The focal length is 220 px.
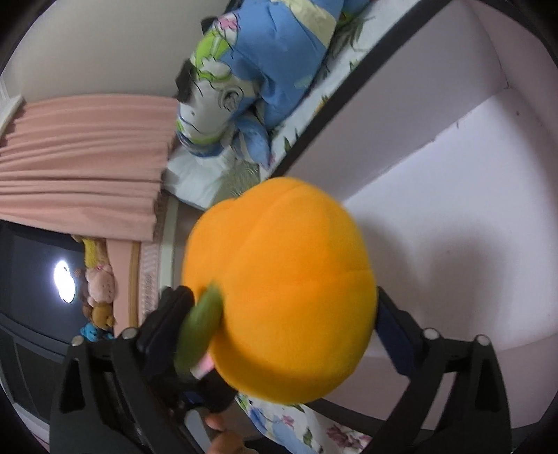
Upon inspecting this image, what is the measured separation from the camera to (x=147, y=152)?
766mm

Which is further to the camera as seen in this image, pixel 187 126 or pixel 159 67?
pixel 159 67

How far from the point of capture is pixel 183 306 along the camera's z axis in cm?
8.9

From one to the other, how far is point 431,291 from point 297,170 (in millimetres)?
171

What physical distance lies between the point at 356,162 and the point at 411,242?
9.3 cm

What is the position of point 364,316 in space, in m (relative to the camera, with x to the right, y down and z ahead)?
(0.040, 0.042, 0.089)

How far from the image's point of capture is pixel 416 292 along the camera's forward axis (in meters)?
0.160

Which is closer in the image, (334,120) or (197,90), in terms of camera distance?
(334,120)

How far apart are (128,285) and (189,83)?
2.550ft

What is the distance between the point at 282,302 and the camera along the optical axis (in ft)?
0.278

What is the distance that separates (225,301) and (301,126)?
15.70 inches

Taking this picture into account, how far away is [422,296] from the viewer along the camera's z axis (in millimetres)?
154

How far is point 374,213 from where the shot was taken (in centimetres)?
22.0

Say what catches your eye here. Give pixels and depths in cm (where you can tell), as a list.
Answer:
- pink curtain (80, 164)
- box floor (453, 227): 13.4 cm
- green leaf (202, 324): 8.6 cm
- blue cartoon-print pillow (275, 52): 27.1 cm

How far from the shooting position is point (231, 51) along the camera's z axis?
272 mm

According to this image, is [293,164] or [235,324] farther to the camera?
[293,164]

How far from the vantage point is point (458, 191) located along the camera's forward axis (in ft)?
0.428

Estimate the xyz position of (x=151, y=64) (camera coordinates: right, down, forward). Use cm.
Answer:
(-68.4, -86.3, 72.9)
